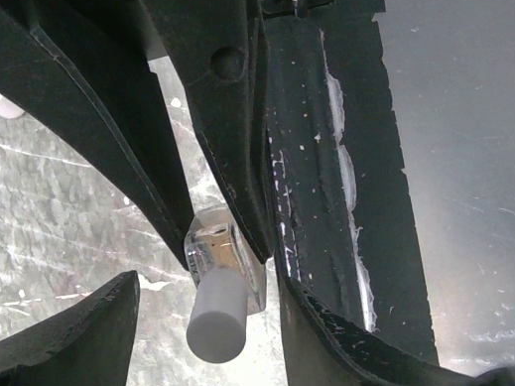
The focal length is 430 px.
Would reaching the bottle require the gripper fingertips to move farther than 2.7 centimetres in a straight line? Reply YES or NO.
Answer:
NO.
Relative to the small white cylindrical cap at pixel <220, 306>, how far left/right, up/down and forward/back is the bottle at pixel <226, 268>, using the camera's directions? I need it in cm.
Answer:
Right by 0.2 centimetres; up by 0.8 centimetres; forward by 2.7 centimetres.
